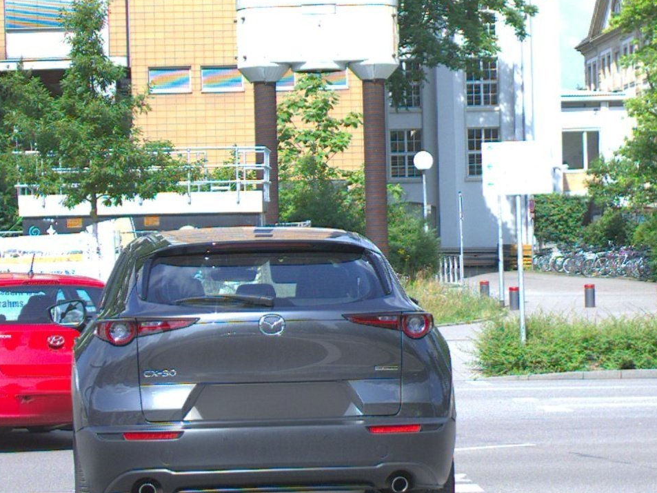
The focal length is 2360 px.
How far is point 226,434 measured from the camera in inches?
404

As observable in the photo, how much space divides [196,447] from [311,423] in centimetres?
51

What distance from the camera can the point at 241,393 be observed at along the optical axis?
10285mm

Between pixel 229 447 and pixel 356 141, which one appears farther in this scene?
pixel 356 141

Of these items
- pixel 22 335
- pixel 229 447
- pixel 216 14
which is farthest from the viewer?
pixel 216 14

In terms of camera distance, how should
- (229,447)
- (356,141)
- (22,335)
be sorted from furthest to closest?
(356,141) → (22,335) → (229,447)

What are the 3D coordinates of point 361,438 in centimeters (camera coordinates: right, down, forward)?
(14, 83, 1031)

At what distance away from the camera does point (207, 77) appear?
241 feet

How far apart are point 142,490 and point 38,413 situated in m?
8.26

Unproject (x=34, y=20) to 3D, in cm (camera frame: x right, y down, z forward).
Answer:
(-912, -697, 7325)

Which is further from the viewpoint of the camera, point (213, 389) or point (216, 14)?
point (216, 14)

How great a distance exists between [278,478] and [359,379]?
56 cm

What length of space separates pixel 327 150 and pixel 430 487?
51031 millimetres

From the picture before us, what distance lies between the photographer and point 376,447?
33.6 feet

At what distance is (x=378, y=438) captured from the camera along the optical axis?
10262 mm

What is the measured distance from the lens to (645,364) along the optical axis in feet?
110

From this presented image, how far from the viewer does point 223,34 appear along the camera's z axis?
7326cm

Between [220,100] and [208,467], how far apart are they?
63351 mm

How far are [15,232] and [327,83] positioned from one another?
1127cm

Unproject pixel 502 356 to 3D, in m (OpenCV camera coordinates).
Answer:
(2.52, 1.58, 34.28)

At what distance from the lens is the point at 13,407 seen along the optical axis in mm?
18312

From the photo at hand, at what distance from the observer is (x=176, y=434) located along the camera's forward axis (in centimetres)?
1025
